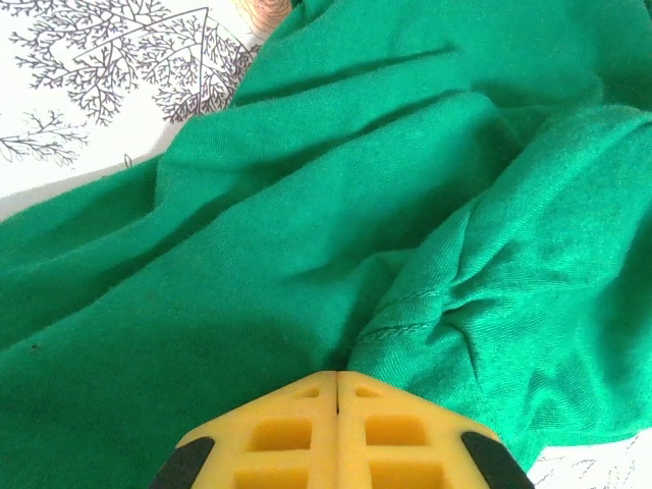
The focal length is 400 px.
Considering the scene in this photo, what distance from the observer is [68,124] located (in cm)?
12.0

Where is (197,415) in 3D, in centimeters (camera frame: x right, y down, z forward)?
(-3.2, 4.2, 9.6)

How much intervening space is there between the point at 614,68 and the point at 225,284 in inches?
8.65

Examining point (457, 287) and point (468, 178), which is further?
point (468, 178)

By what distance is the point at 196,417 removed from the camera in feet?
0.316

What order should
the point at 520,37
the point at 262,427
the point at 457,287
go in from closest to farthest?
the point at 262,427 < the point at 457,287 < the point at 520,37

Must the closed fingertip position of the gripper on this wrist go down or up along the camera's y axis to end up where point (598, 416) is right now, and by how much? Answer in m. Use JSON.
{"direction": "down", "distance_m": 0.018}

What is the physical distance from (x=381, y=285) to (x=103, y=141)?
0.318 feet

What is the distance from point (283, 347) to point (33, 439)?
6.1 centimetres

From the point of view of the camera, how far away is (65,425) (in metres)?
0.093

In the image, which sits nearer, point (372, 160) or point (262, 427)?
point (262, 427)

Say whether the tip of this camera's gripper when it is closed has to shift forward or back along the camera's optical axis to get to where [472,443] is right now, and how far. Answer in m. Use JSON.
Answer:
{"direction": "back", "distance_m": 0.033}

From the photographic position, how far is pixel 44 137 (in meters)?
0.117

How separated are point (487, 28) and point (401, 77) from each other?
75mm

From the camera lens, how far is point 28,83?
0.383 ft

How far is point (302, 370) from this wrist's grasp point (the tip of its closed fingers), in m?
0.012

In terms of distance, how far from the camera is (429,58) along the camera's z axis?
13.6 cm

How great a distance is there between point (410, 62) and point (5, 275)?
131mm

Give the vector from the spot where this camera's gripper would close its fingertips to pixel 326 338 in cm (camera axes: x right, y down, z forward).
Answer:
(-0.3, -1.0, 1.1)

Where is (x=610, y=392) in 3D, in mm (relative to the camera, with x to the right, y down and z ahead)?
(87, 46, 122)

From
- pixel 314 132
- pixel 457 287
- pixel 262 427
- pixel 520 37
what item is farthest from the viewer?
pixel 520 37

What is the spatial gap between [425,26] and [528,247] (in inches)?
3.68

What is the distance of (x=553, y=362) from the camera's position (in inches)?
4.58

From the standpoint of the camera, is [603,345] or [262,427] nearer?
[262,427]

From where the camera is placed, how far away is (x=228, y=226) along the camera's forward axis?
0.106 m

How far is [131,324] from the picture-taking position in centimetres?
9.6

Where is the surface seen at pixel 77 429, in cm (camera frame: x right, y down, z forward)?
(-6.0, 4.4, 9.3)
